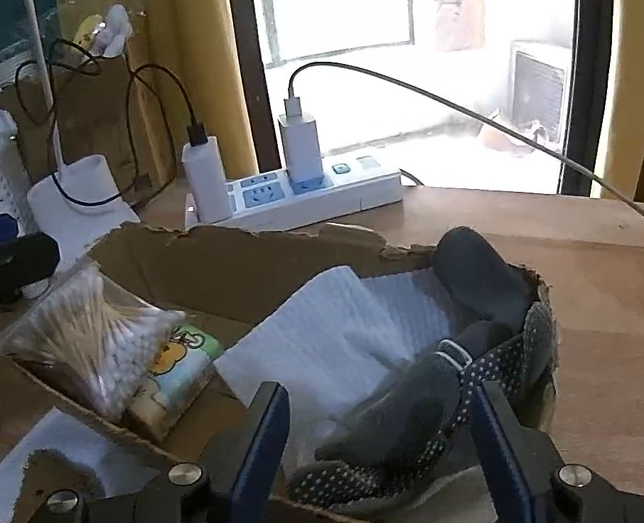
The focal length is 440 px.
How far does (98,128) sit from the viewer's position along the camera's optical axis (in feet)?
1.341

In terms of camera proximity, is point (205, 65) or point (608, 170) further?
point (608, 170)

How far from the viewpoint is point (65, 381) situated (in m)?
0.195

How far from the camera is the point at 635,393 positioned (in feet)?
0.598

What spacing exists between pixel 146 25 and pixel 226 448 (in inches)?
20.34

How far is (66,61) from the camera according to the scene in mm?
329

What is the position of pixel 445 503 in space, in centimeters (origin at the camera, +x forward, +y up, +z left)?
(13.4, -8.6, -4.2)

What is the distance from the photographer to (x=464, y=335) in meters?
0.166

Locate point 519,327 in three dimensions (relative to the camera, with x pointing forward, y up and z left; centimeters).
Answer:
(17.0, -2.8, -8.3)

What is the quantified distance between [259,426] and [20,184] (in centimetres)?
44.7

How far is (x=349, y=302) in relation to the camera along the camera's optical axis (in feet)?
0.651

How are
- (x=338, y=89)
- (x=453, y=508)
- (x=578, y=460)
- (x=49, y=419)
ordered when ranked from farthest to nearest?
(x=338, y=89), (x=49, y=419), (x=578, y=460), (x=453, y=508)

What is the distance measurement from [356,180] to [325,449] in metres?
0.249

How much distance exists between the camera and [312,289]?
0.195 meters

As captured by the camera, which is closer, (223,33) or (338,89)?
(223,33)

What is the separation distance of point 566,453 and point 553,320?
3.38 inches

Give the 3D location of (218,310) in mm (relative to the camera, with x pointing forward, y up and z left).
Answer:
(281, -32, 68)

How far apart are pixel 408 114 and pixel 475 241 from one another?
2.045 m

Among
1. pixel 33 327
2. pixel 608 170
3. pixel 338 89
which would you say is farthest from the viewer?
pixel 338 89

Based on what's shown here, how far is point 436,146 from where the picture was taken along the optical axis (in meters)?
2.109

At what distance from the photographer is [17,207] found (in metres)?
0.365

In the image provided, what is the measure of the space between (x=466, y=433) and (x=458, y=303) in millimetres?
60
